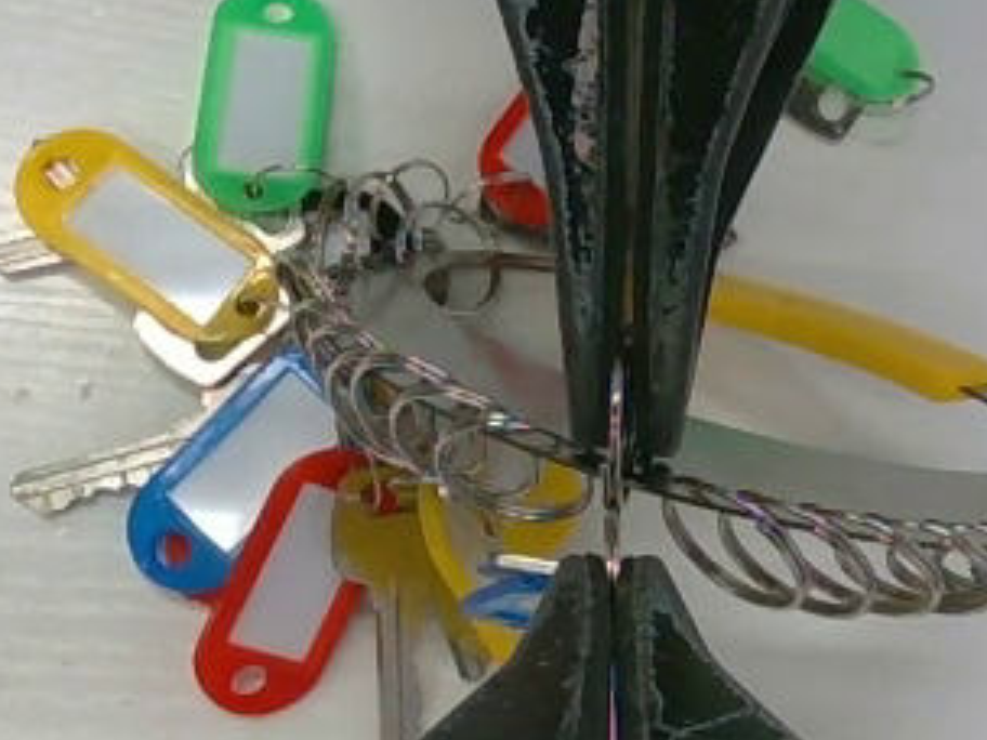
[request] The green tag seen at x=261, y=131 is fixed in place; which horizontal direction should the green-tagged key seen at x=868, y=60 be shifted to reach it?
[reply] left
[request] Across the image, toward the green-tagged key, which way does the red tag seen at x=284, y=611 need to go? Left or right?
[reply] right
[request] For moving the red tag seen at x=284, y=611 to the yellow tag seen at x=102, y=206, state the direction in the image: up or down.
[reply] up
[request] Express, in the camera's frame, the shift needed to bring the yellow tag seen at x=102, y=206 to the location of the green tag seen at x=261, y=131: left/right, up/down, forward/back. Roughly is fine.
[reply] 25 mm right, then 15 mm up, then 10 mm forward
